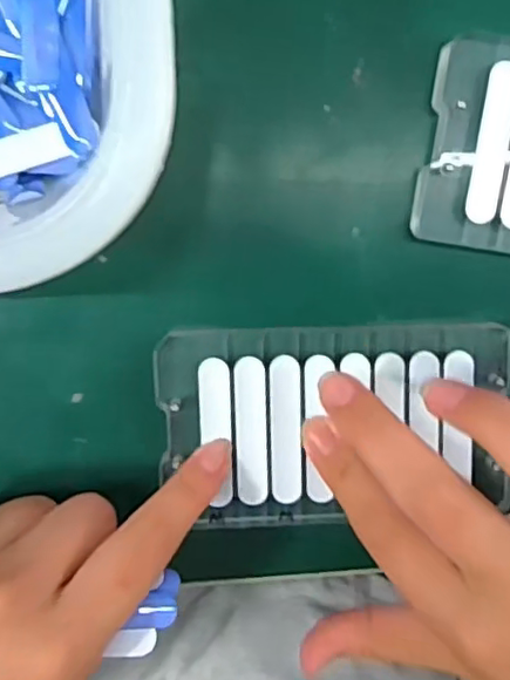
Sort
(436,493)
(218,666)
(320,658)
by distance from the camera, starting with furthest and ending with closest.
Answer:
(218,666) > (320,658) > (436,493)

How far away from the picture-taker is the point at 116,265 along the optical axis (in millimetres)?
242

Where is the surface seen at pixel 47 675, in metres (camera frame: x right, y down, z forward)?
(-0.055, 0.089, 0.191)

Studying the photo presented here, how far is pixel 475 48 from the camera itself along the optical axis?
8.72 inches

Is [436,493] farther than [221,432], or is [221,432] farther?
[221,432]

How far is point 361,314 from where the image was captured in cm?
24.7

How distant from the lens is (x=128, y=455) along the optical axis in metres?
0.253

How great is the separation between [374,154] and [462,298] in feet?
0.197

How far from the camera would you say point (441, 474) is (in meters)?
0.184

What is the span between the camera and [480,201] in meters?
0.228

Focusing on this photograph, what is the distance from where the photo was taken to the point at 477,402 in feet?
0.611

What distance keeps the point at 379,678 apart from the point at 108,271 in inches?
9.28

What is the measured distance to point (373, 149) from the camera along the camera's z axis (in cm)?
23.7

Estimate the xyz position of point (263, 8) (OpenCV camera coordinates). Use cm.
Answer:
(0.3, -10.6, 22.2)

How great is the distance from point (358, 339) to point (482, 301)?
4.9cm

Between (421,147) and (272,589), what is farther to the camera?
(272,589)

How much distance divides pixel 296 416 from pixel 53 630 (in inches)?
3.84

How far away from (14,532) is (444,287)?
0.162 m

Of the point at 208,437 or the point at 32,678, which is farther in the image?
the point at 208,437

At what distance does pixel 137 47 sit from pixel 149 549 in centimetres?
13.8

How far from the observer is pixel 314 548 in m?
0.258

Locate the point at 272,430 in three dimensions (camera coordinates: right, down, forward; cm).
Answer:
(0.7, 3.1, 24.0)

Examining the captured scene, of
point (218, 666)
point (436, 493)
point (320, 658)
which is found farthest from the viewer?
point (218, 666)
